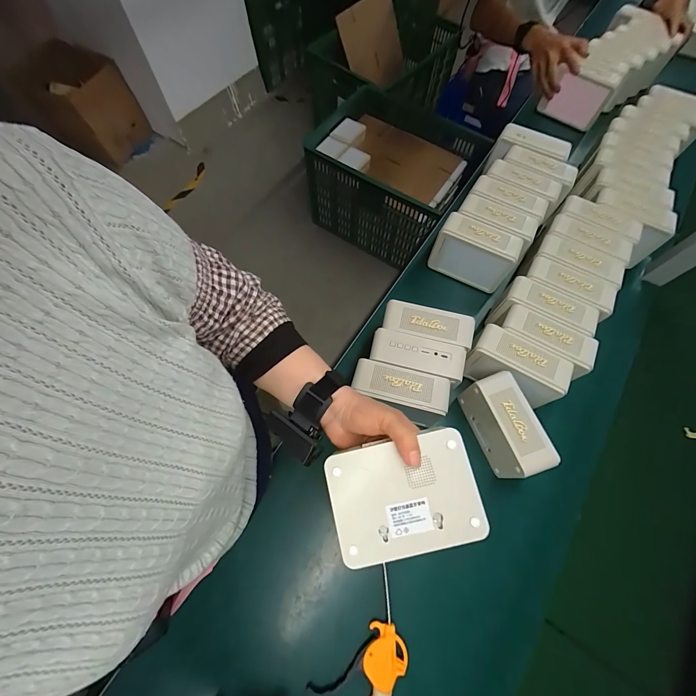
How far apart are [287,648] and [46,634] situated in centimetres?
35.5

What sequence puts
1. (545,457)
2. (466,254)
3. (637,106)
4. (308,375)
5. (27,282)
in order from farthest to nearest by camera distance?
1. (637,106)
2. (466,254)
3. (545,457)
4. (308,375)
5. (27,282)

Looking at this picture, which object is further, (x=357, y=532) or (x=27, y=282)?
(x=357, y=532)

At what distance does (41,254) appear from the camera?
16.4 centimetres

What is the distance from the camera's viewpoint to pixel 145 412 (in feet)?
0.69

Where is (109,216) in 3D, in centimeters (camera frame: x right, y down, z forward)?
(-14.0, -7.7, 19.2)

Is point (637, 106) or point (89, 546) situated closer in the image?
point (89, 546)

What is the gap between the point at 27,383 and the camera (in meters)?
0.15

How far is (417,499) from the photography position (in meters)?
0.31

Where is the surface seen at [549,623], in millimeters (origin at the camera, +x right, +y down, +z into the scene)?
(280, 383, 455)

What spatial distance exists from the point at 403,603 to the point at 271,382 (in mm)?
428

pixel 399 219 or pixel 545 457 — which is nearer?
pixel 545 457

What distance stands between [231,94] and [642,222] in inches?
89.67

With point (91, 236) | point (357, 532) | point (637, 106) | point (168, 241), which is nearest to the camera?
point (91, 236)

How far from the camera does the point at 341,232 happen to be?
1614mm

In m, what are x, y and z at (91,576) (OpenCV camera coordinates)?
(-0.154, 0.137, 0.196)

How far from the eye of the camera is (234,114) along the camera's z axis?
2010mm

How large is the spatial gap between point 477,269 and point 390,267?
101.8cm

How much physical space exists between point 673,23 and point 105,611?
1.50 m

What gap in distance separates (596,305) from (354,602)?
56.6 centimetres

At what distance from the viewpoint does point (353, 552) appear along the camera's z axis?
30.0 centimetres

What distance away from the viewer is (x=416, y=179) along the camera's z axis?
4.624 ft

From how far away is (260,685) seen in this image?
16.27 inches
